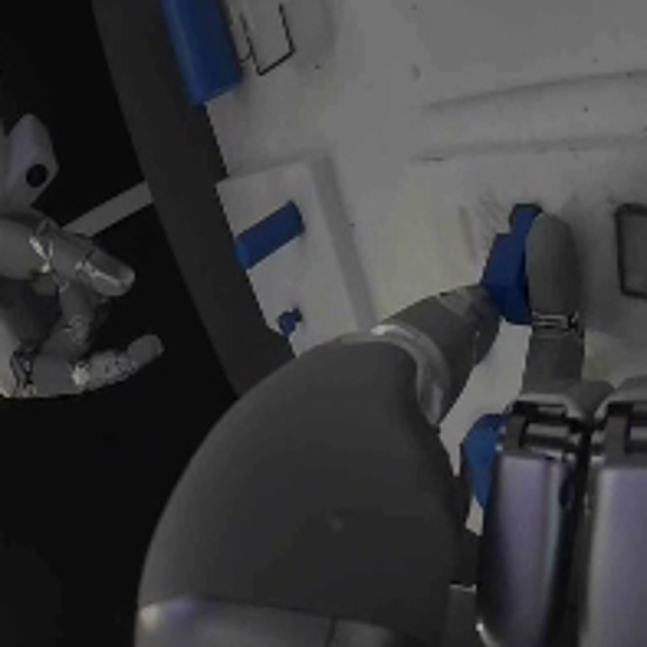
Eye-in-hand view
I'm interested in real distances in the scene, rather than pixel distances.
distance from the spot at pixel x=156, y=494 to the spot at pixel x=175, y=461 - 94mm
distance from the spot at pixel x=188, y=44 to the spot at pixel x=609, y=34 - 227mm
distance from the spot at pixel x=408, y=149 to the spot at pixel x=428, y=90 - 32mm
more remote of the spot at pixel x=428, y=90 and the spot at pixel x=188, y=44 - The spot at pixel x=188, y=44
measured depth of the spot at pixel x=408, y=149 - 174mm
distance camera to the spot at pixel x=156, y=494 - 1225mm
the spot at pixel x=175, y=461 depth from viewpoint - 1265mm
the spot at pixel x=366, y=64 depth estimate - 175mm
